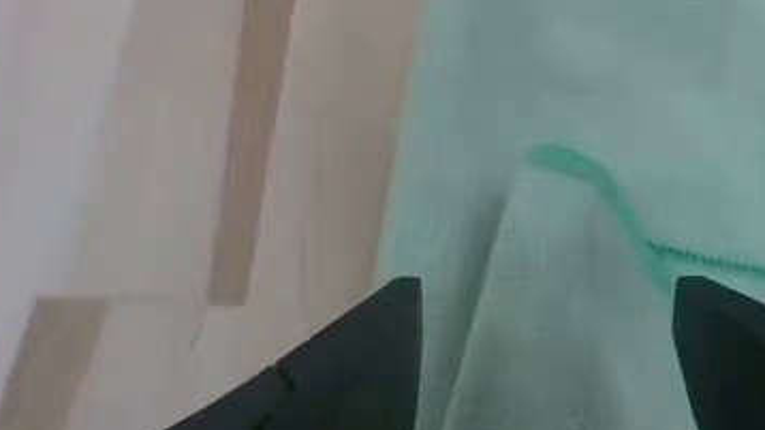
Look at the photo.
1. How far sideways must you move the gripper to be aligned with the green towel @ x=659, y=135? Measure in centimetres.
right by 4
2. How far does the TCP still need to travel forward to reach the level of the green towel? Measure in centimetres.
9
